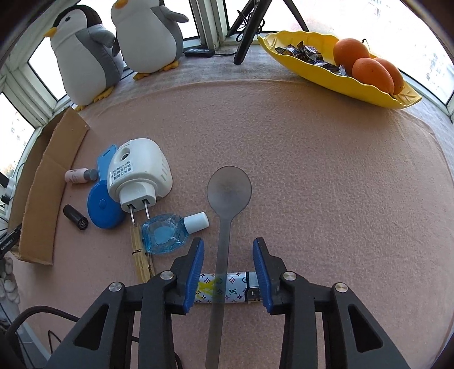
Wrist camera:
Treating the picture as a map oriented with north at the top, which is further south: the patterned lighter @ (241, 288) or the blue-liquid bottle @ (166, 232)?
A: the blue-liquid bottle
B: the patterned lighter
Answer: B
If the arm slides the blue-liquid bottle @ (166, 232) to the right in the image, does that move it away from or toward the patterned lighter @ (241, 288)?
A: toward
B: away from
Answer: A
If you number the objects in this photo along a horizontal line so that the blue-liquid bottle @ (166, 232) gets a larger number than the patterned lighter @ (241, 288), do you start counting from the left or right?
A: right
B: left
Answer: A
